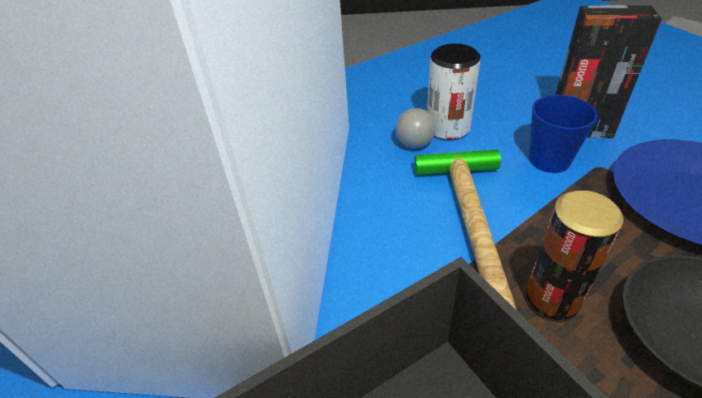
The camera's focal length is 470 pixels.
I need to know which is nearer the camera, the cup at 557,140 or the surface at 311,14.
surface at 311,14
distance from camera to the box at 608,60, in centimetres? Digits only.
59.6
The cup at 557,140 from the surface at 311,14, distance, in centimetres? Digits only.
34.8
